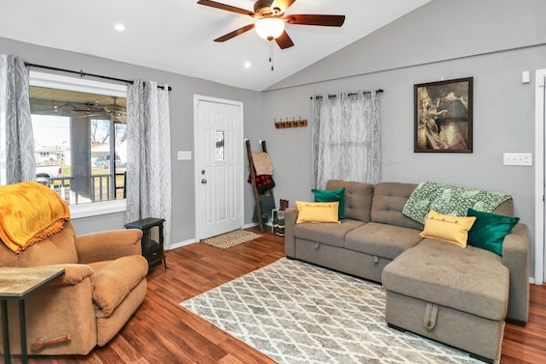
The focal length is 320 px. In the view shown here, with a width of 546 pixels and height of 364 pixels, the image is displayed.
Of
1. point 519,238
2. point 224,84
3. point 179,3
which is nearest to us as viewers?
point 519,238

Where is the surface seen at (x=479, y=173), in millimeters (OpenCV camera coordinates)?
(2205, -91, 3468)

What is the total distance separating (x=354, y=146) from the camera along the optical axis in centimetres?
436

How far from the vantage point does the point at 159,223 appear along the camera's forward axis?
11.7 feet

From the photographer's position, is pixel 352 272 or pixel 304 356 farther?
pixel 352 272

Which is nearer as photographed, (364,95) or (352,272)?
(352,272)

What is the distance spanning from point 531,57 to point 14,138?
194 inches

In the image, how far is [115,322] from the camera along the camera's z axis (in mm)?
2171

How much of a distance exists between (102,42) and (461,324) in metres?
4.01

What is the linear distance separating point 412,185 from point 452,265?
1.49 meters

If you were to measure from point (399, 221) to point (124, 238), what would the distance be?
9.26 feet

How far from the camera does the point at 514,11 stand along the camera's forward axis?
10.5 ft

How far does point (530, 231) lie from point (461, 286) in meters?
1.76

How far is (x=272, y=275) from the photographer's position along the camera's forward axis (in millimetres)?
3369

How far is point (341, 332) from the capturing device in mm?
2314

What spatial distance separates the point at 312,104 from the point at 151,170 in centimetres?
246

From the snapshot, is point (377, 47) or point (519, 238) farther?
point (377, 47)

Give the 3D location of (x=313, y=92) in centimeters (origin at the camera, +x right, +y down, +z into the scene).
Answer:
(60, -133, 478)

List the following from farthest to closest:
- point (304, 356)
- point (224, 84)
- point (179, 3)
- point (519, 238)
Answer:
point (224, 84) > point (179, 3) > point (519, 238) > point (304, 356)

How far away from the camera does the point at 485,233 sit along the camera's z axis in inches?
108

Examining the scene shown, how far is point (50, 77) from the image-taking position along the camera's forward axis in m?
3.20

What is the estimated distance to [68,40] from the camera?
316 centimetres

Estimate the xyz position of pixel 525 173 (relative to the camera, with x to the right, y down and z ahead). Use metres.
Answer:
(2.49, -0.08, 3.22)
